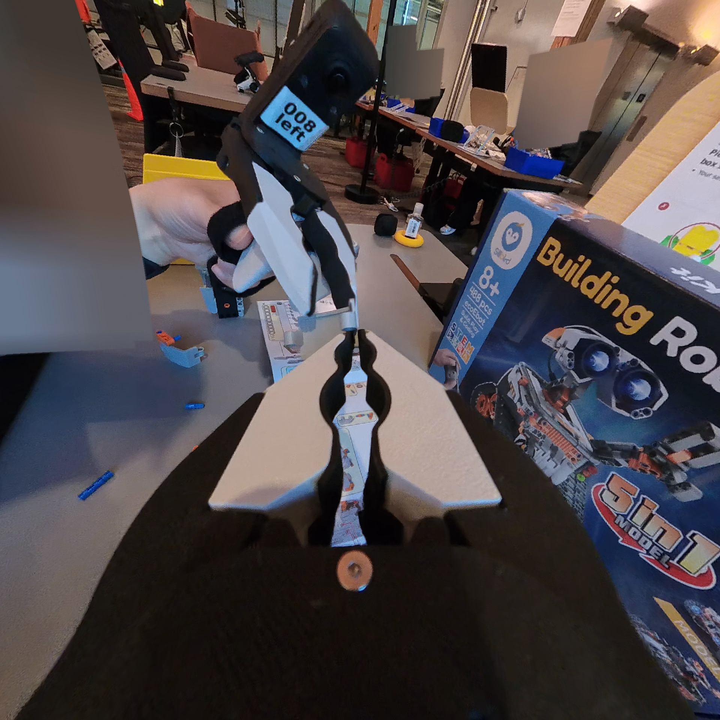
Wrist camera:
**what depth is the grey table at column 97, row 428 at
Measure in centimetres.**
around 27.1cm

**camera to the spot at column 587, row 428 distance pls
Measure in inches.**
around 8.1in

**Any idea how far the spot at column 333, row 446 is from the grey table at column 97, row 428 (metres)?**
around 0.302m

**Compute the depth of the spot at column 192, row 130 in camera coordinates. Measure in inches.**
around 59.0in

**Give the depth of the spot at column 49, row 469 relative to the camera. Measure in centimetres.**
around 24.1cm

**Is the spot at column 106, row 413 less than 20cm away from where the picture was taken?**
no

